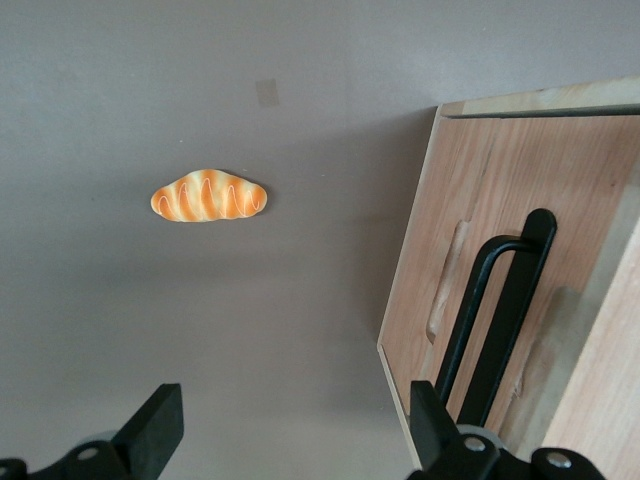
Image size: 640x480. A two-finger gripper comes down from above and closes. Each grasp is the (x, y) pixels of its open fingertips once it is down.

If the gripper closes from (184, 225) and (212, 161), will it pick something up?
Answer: Yes

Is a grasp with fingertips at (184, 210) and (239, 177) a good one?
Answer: No

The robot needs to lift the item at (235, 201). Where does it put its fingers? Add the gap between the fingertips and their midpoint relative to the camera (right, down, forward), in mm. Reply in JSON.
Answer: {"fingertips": [[208, 160], [214, 226]], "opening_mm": 81, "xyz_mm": [-137, -63, 478]}

